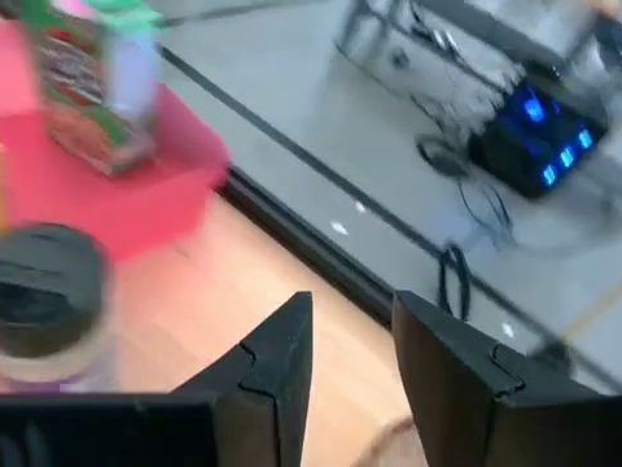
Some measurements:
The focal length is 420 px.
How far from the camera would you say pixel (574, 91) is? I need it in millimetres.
The depth is 2057 mm.
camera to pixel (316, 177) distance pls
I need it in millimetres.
It's about 1771 mm away.
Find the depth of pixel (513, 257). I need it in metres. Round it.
Around 1.84 m.
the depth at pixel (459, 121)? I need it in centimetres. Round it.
249 cm, roughly.
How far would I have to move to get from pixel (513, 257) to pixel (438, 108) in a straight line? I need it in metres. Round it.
Around 1.14 m.
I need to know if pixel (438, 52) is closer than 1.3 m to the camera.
No
